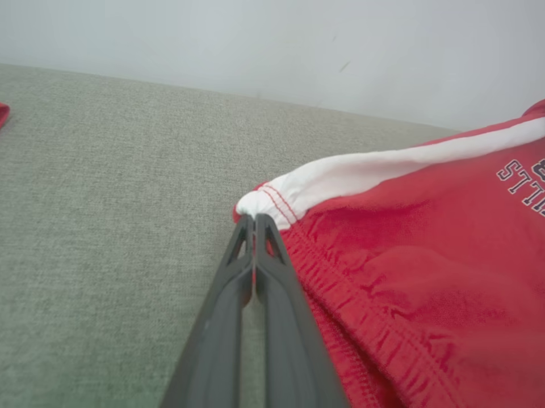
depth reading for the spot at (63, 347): 9.6 centimeters
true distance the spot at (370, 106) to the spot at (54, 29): 47.4 centimeters
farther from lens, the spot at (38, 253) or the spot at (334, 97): the spot at (334, 97)
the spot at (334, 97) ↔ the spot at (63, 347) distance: 47.2 centimeters
